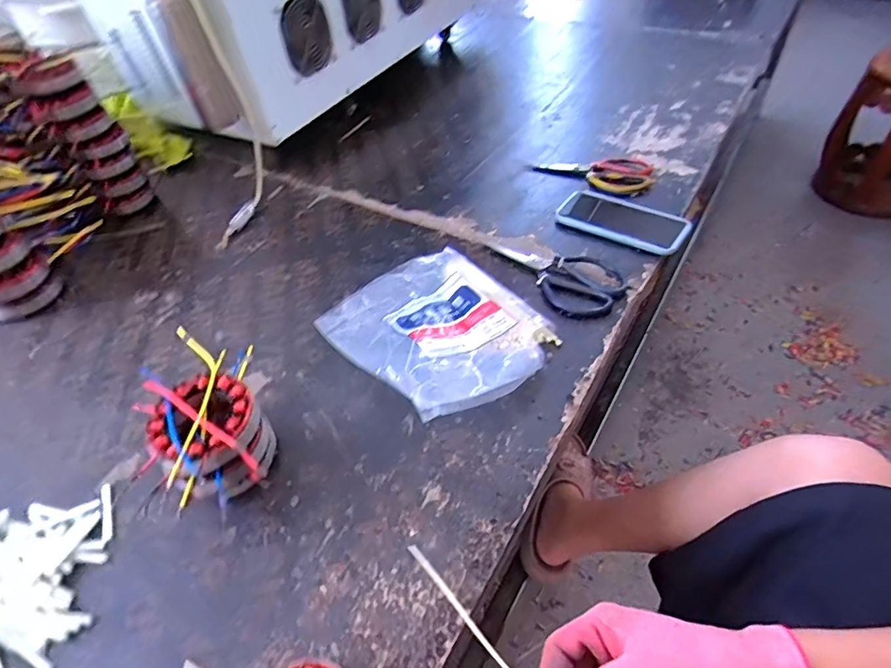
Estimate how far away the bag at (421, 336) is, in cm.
56.6
